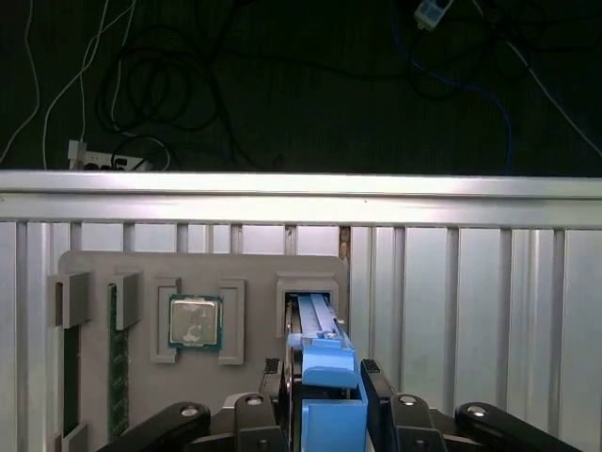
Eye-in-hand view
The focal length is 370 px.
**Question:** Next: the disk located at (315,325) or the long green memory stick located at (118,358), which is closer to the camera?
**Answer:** The disk.

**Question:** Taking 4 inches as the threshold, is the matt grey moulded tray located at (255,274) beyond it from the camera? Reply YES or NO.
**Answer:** YES.

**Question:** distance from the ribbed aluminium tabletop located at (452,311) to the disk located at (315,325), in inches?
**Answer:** Approximately 5.9 inches.

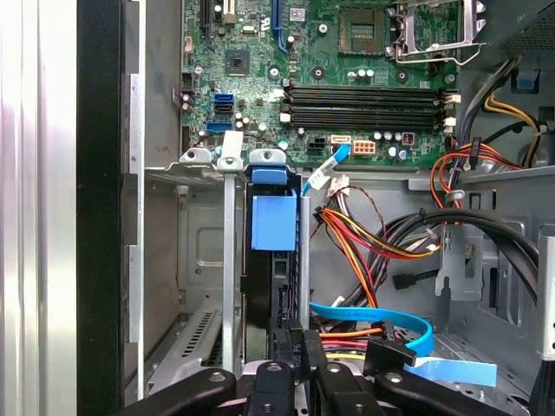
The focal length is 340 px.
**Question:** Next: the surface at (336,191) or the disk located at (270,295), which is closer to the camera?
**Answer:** The disk located at (270,295).

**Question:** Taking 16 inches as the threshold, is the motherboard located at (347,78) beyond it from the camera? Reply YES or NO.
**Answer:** NO.

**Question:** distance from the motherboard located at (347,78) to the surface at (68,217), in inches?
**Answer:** Approximately 11.3 inches.

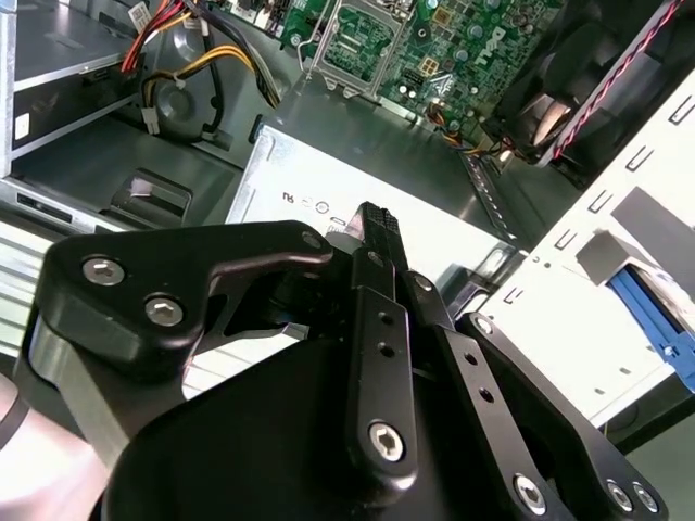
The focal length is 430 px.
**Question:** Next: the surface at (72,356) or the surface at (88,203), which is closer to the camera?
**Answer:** The surface at (72,356).

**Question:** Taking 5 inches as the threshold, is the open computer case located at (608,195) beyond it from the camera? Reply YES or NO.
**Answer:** YES.

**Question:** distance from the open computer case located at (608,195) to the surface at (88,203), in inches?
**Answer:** Approximately 10.0 inches.

